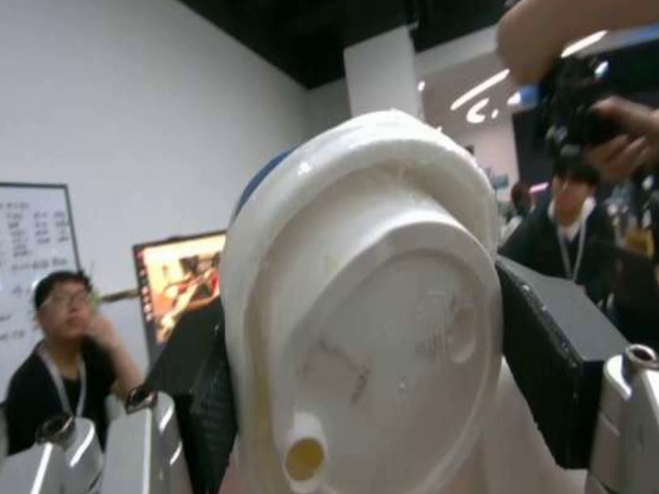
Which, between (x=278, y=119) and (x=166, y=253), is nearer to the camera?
(x=166, y=253)

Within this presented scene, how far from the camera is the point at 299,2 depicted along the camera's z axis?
15.677 ft

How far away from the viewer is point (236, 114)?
164.79 inches

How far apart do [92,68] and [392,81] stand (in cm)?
346.7

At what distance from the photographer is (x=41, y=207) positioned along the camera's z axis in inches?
91.66

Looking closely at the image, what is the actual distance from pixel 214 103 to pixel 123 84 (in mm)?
1028

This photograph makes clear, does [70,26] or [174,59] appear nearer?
[70,26]

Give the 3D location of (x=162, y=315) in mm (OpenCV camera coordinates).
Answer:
(-485, 150, 1149)

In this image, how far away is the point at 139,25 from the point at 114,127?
74.4 centimetres

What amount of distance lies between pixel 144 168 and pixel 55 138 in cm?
64.9

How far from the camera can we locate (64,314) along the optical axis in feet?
4.908

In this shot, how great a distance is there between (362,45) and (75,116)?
3.620 m

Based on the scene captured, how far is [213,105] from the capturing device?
3.878m

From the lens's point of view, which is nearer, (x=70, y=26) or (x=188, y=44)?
(x=70, y=26)

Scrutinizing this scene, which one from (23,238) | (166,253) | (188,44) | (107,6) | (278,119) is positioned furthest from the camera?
(278,119)

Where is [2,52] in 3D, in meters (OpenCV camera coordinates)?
(-1.857, -0.831, 2.261)

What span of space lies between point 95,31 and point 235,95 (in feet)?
5.083

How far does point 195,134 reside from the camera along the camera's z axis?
3.605 metres

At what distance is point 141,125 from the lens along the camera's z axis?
3074 millimetres

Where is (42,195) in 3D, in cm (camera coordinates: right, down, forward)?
(-169.3, -22.8, 233.3)

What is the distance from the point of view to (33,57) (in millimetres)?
2407

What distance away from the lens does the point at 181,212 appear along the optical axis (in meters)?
3.358

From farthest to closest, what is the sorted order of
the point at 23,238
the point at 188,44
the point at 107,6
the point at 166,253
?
the point at 188,44 → the point at 107,6 → the point at 23,238 → the point at 166,253
